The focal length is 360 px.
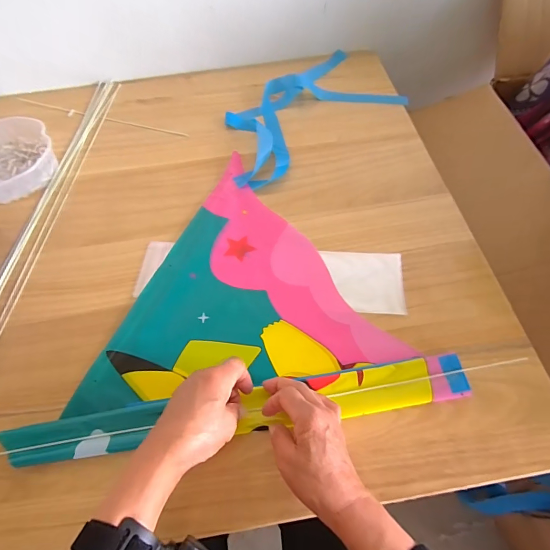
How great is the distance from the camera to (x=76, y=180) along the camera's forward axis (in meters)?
0.596

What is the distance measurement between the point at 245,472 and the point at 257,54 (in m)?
0.761

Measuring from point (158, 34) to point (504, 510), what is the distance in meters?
1.179

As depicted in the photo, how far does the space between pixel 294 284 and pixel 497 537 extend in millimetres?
718

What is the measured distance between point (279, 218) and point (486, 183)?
382mm

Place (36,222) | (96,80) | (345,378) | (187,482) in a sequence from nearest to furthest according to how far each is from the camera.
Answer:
1. (187,482)
2. (345,378)
3. (36,222)
4. (96,80)

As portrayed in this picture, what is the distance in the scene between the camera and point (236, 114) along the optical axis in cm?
65.3

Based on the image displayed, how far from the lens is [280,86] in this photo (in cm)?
67.7

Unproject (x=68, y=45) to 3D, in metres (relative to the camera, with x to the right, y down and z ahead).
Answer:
(-0.385, -0.429, 0.677)

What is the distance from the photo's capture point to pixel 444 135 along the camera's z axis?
70.0 cm

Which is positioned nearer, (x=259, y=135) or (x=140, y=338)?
(x=140, y=338)

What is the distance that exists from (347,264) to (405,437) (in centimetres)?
22.0

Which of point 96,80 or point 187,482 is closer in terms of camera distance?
point 187,482

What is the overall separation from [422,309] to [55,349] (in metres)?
0.464

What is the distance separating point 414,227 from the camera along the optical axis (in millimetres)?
522

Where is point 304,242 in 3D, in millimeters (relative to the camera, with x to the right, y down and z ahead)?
(41, -46, 513)

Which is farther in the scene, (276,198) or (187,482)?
(276,198)

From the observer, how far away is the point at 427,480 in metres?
0.369

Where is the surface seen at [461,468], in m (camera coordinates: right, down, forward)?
(0.190, 0.198, 0.371)

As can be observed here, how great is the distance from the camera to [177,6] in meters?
0.684

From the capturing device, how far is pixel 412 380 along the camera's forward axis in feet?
1.342

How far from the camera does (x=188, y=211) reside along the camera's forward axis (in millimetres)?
564

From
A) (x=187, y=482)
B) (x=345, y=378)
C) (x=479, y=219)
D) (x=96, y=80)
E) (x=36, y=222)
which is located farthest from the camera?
(x=96, y=80)
